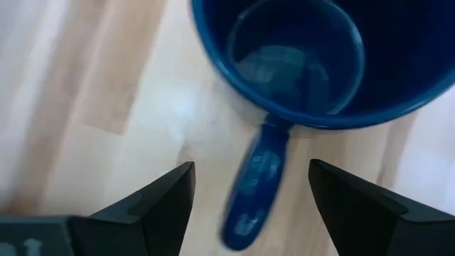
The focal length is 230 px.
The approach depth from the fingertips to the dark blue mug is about 2.9 centimeters.
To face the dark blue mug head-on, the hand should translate 7.5 centimeters to the right and 4.2 centimeters up.
